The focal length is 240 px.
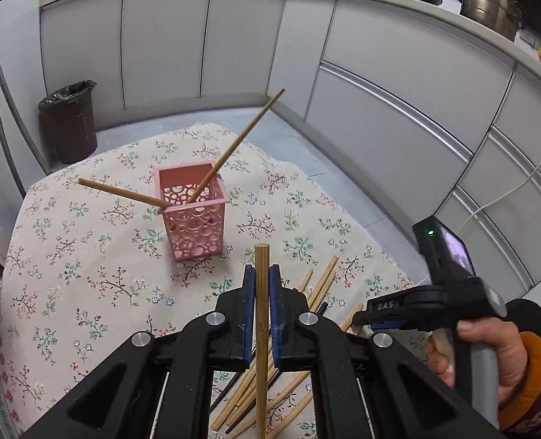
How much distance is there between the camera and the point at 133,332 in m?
0.22

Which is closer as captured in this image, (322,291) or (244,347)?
(244,347)

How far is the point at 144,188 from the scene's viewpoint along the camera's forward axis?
358mm

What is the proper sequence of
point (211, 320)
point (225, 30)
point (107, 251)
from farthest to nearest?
point (225, 30) → point (107, 251) → point (211, 320)

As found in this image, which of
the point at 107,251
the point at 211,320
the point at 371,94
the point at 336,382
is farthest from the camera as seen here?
the point at 371,94

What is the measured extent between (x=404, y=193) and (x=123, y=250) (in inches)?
32.50

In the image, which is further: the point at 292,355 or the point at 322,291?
the point at 322,291

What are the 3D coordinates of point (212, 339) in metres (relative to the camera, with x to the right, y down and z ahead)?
(-0.019, 0.041, 0.073)

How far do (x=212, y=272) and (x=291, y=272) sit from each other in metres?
0.10

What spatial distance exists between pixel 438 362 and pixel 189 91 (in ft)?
4.36

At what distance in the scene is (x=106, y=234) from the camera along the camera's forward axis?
11.35 inches

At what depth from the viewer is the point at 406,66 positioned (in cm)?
55.8

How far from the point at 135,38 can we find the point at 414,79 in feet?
3.66

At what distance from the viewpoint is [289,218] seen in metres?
0.38

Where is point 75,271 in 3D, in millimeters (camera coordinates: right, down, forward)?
(-266, 74, 240)

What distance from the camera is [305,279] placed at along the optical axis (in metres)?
0.31

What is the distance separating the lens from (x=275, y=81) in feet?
3.85

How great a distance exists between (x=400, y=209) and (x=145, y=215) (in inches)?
31.44

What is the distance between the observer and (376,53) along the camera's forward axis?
0.63 m

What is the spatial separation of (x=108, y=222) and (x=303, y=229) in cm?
30.5

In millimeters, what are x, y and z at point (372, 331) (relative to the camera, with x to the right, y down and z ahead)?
(133, 145, 266)

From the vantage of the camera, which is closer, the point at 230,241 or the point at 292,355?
the point at 292,355

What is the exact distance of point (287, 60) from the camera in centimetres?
103.3
